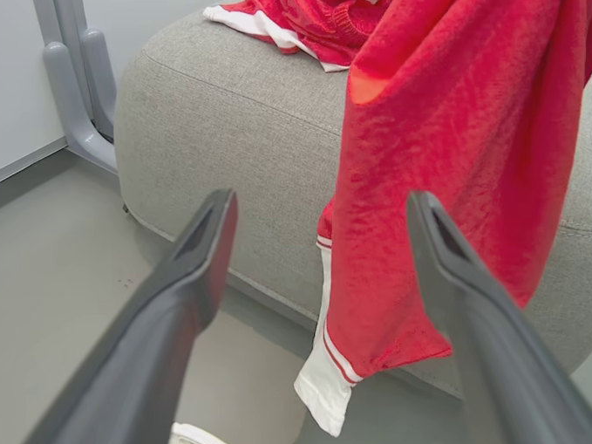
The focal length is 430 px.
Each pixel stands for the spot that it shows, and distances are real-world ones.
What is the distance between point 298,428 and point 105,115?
0.581m

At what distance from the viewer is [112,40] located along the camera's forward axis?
0.700 meters

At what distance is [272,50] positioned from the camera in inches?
16.44

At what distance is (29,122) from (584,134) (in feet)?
2.382

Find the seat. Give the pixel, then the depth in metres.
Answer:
[239, 108], 0.395 metres

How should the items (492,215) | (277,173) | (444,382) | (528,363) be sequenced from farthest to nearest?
(444,382)
(277,173)
(492,215)
(528,363)

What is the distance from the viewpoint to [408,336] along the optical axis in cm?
28.3

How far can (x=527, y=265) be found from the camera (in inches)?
9.18

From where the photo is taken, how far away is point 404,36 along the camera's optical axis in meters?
0.189

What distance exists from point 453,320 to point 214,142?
36.1cm

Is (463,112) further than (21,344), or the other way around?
(21,344)

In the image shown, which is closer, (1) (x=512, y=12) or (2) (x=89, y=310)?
(1) (x=512, y=12)

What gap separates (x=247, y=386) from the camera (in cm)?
53.7

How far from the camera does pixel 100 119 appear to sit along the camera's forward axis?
0.737 metres

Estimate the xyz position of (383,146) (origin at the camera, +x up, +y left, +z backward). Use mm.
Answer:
(37, -43, -204)

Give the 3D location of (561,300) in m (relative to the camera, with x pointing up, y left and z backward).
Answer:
(-0.063, -0.214, -0.339)

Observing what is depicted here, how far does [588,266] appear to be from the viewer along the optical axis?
1.074 feet

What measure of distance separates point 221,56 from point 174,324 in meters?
0.395
